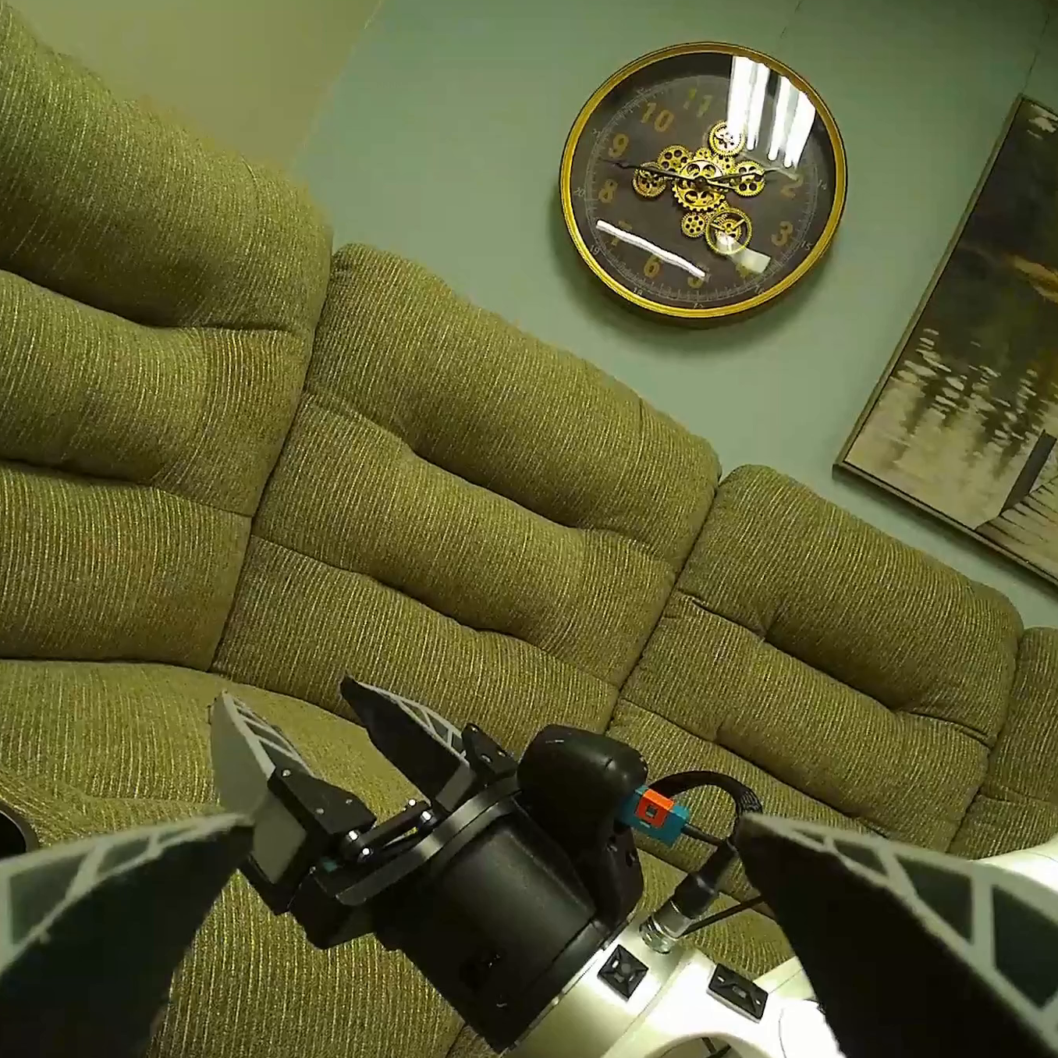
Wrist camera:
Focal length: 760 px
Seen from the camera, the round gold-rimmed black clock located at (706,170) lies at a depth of 1505 mm.
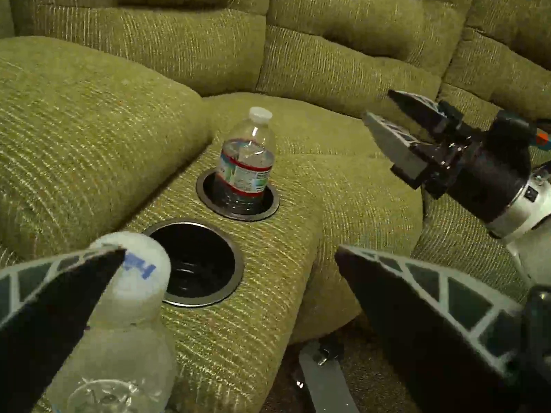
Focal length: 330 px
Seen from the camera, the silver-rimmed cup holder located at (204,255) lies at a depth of 361 mm.
